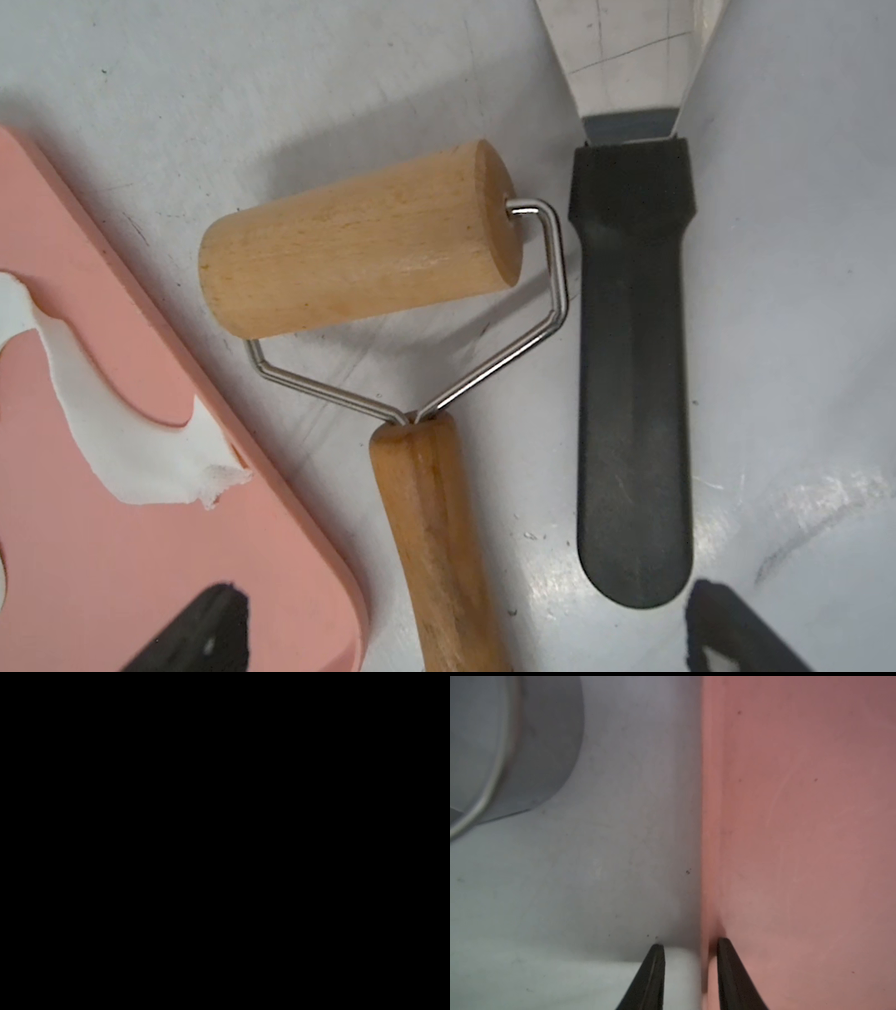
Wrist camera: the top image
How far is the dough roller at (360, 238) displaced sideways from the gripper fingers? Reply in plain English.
Around 3.0 cm to the left.
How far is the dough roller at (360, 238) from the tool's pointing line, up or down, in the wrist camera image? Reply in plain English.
I'd say 3.3 cm up.
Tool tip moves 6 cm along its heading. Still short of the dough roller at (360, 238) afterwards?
yes
